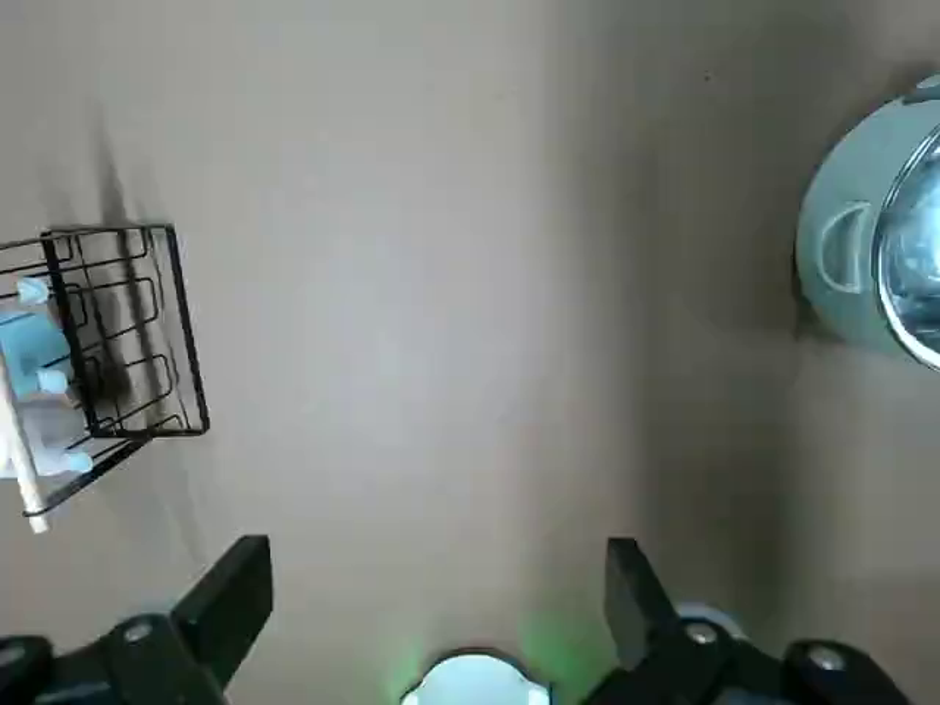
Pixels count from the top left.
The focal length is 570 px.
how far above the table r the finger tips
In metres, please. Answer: The drop is 0.450 meters.
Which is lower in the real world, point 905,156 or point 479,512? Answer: It's point 479,512.
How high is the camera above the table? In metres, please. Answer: It's 0.585 meters up.
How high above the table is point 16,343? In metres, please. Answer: It's 0.113 meters up.
